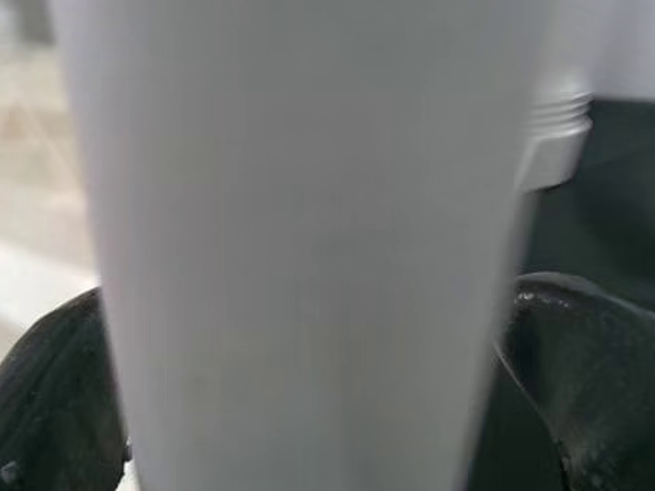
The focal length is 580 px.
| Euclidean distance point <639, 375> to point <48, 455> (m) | 0.06 |
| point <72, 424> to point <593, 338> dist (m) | 0.06 |
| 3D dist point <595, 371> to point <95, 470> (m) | 0.06 |
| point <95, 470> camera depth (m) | 0.06 |
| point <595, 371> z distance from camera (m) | 0.07 |
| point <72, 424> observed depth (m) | 0.06 |
